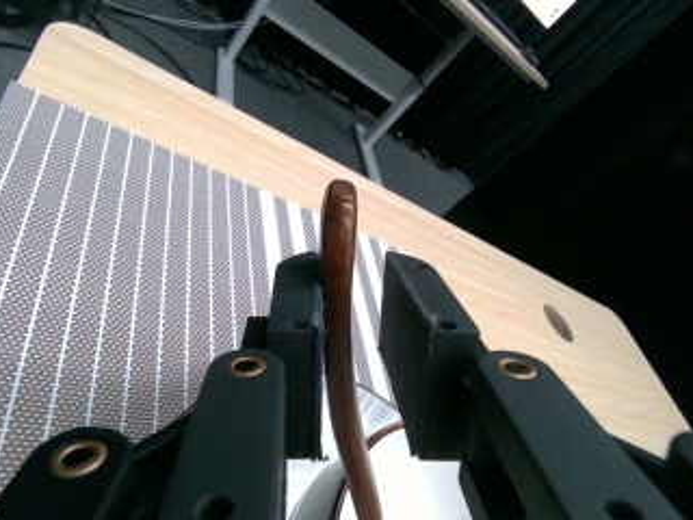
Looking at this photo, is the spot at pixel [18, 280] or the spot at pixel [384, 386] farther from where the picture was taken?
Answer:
The spot at pixel [384, 386]
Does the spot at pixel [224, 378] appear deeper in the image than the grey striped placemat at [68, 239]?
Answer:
Nope
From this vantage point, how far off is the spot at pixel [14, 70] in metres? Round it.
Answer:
1.12 m
